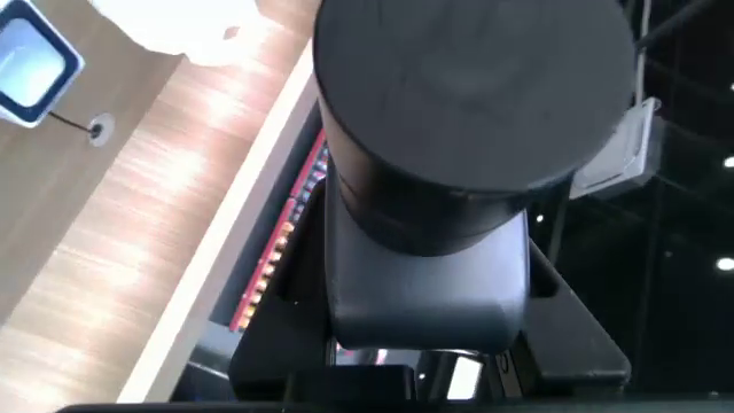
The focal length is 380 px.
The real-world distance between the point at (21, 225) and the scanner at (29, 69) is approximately 20.8 centimetres.
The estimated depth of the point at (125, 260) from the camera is 55.8 centimetres.
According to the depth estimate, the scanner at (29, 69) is 39.8 centimetres from the camera.
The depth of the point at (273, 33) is 69.6 centimetres.
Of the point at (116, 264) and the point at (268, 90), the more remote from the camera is the point at (268, 90).
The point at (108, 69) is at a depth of 51.3 centimetres.
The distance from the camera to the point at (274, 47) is 68.9 centimetres.
